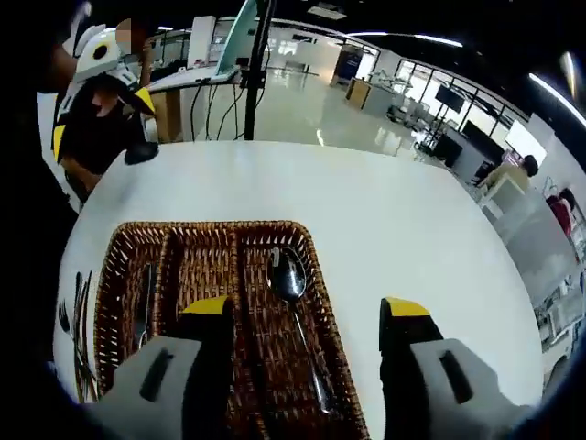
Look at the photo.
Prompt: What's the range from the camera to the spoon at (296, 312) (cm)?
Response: 19.1

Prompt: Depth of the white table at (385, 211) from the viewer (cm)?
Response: 35.5

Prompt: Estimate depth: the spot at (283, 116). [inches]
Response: 112.4

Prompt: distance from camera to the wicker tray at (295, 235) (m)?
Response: 0.224

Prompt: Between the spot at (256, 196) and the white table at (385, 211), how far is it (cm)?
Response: 24.2

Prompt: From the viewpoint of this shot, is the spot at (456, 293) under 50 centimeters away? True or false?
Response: True.

